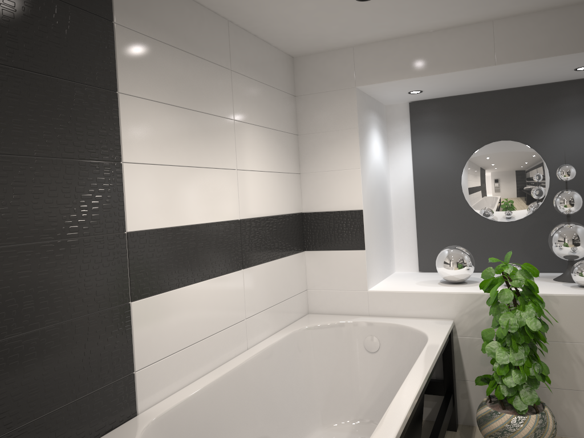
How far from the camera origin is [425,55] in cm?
327

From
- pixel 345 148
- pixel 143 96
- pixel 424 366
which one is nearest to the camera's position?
pixel 143 96

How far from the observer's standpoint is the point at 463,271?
3.43 meters

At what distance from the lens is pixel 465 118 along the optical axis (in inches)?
156

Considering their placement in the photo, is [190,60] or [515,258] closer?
[190,60]

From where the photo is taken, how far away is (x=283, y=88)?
3.47 metres

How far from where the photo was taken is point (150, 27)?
7.28 feet

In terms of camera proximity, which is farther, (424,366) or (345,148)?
(345,148)

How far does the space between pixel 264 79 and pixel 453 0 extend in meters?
1.19

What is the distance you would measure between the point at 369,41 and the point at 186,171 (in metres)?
1.69

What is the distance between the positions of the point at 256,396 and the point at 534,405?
1510 mm

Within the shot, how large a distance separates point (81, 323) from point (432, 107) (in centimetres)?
317

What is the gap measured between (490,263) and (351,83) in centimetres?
176

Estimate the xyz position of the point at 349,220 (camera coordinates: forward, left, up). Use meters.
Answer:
(3.50, -0.40, -0.13)

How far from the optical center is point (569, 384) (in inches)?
117

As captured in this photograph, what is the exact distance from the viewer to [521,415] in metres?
2.73

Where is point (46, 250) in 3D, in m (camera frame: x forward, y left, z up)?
(1.68, 0.81, -0.16)

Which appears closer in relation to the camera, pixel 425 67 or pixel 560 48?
pixel 560 48

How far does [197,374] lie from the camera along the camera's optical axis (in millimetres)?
2398

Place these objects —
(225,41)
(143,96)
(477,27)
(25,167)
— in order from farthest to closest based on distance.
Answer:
(477,27) → (225,41) → (143,96) → (25,167)

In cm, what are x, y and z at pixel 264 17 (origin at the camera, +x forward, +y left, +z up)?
(284, 16, 104)

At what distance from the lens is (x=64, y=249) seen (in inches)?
68.6

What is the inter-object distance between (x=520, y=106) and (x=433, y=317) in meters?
1.74
